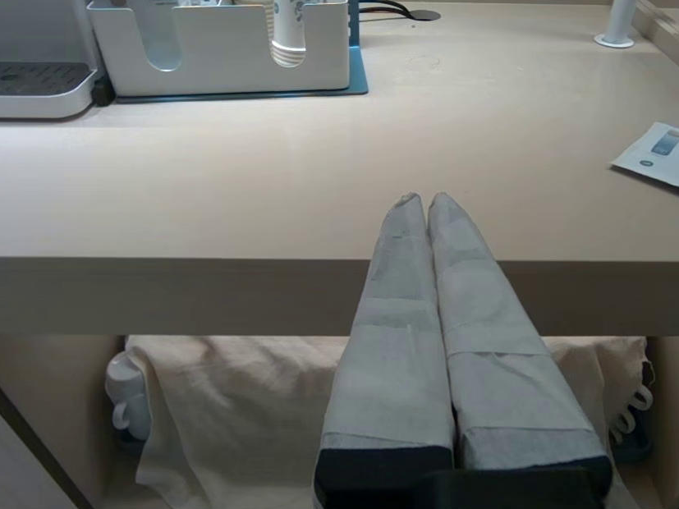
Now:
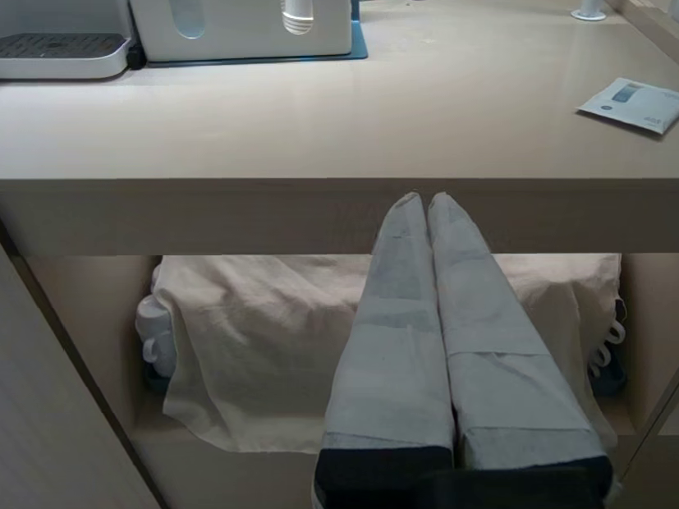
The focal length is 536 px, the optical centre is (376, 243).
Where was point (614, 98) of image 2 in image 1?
[653, 149]
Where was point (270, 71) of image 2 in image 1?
[256, 110]
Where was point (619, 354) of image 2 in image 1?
[645, 421]
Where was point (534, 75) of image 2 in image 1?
[558, 118]
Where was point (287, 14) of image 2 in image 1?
[276, 44]
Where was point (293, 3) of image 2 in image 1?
[283, 32]
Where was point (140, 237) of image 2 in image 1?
[102, 316]
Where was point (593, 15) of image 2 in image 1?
[619, 41]
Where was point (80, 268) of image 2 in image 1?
[36, 334]
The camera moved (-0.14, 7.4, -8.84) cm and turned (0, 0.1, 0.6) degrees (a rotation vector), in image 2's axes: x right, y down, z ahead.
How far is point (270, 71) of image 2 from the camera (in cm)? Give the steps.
Same point in image 1: (256, 110)
Lens distortion: small
With the camera's turn undone = (256, 110) rotated by (0, -0.1, -0.6) degrees = (254, 111)
Parallax in y = 111 - 71 = 40 px
Pixels from centre = 111 - 243 = -132 px
Depth = (focal length × move down - pixels from centre × move ahead) / parallax = (536 × 7.4 - (-132) × (-8.84)) / 40 = (3966.4 - 1166.88) / 40 = 2799.52 / 40 = 70.0 cm
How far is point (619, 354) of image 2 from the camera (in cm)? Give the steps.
Same point in image 1: (645, 421)
Lens distortion: small
With the camera's turn undone = (645, 421) rotated by (0, -0.1, -0.6) degrees = (646, 418)
Parallax in y = 418 - 354 = 64 px
Pixels from centre = 418 - 243 = 175 px
Depth = (focal length × move down - pixels from centre × move ahead) / parallax = (536 × 7.4 - 175 × (-8.84)) / 64 = (3966.4 - (-1547)) / 64 = 5513.4 / 64 = 86.1 cm
